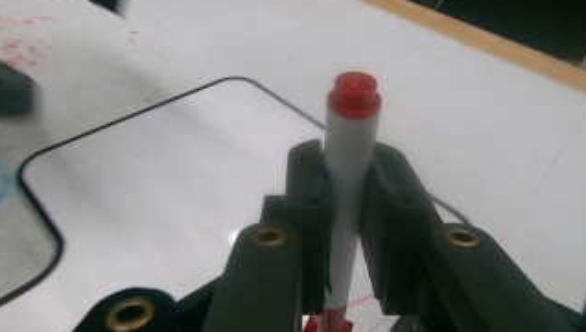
Quick one: depth of the surface at [513, 23]? Use metres. Tell me briefly. Roughly 1.543 m from the viewpoint.
What's the distance between the surface at [546, 181] and the marker at [352, 128]? Use metres. Tell me briefly. 0.216 m or so.
Given 0.1 m, is the surface at [375, 96] nearer the camera than that? Return a boolean. true
Is the surface at [290, 187] set back farther from the camera than the surface at [443, 196]? Return a boolean. false
Distance of the surface at [546, 181] from the lens? Use metres. Tell me briefly. Around 0.243 m.
